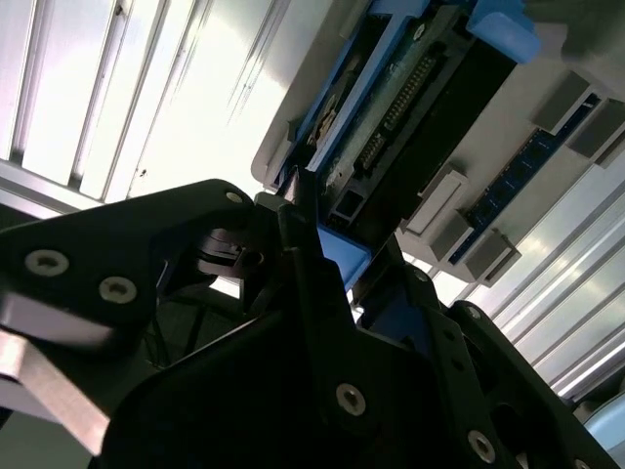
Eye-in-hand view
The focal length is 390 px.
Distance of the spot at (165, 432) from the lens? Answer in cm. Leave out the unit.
5.5

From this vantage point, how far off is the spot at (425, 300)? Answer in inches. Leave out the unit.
4.4

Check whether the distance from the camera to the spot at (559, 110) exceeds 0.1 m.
yep

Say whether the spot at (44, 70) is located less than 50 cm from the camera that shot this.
yep

